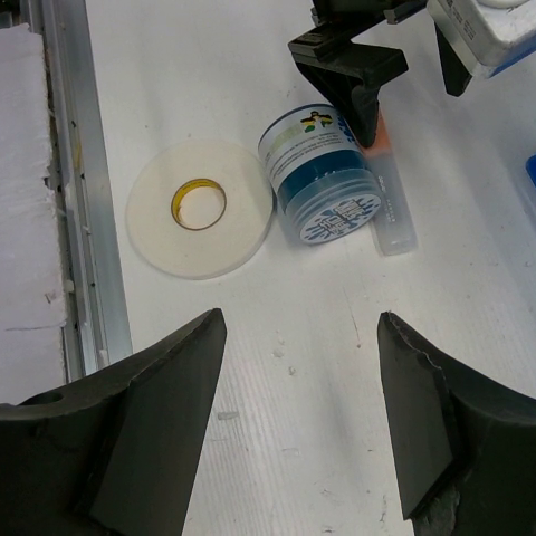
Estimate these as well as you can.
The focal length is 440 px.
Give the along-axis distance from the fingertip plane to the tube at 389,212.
approximately 15.7 cm
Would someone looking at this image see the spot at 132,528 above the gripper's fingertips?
no
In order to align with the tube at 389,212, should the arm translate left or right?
right
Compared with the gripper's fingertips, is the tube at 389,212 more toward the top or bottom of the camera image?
top
